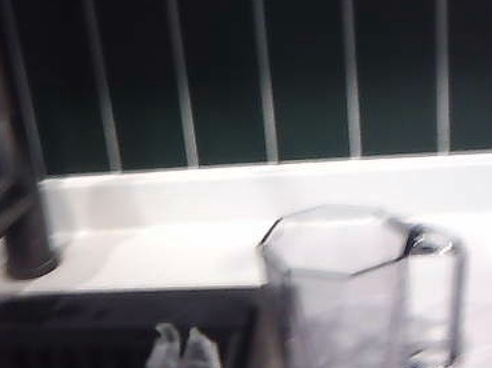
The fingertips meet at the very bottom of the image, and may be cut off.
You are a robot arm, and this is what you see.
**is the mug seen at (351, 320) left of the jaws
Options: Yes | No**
No

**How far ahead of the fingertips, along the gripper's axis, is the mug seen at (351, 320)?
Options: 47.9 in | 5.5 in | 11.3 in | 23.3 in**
5.5 in

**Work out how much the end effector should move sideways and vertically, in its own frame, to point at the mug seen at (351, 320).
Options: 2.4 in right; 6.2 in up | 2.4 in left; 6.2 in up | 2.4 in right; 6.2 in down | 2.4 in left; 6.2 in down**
2.4 in right; 6.2 in down

